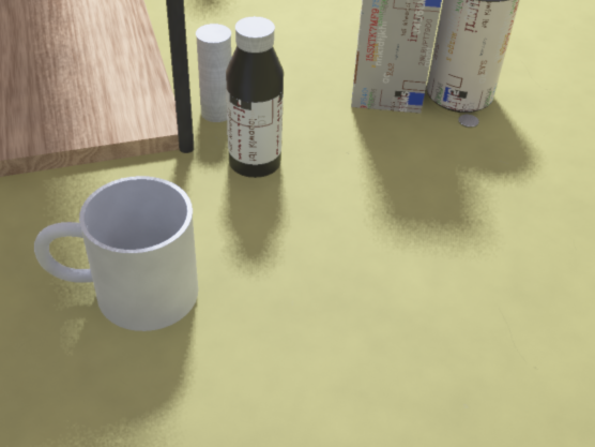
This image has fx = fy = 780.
Tell me how far it is between the can at <473, 35> and the point at <360, 74>. Measure in centimeters. A rough figure will do. Leave out the unit.
Answer: 11
I want to know how far the mug at <133, 276> is from the camera. Measure in centimeters. A rough figure will do. Leave out the unit.
Answer: 51
What's the z-distance of the point at <24, 45> from the camera, in centimeters? A rough figure will do. Leave out the unit.
Answer: 78
Distance of the bottle at <255, 100> from the lens, in centimeters? A rough figure will do. Leave out the unit.
Answer: 62
Is the point at <467, 19> nearer than 90 cm to the camera or not?
Answer: yes
Report the depth value at the can at <473, 35>. Measure in centimeters. A rough figure will do. Leave out the unit.
Answer: 69
